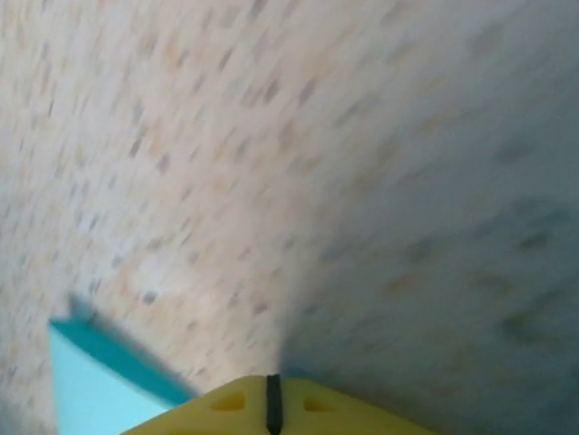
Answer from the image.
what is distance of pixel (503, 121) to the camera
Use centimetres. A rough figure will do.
6
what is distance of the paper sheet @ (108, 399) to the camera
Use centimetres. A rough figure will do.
12
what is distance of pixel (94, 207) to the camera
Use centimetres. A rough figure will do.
12
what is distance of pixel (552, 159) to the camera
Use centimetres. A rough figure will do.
6
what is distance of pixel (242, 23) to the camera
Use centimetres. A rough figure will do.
8
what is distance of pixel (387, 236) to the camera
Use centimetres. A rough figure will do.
8
